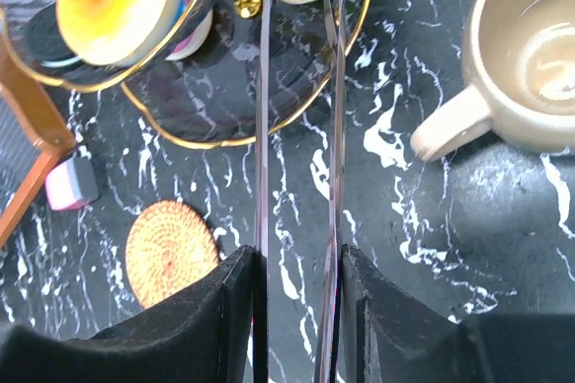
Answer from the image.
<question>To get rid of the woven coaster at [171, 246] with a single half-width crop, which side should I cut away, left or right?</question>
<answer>Left.</answer>
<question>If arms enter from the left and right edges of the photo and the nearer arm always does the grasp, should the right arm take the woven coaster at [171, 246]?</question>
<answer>No.</answer>
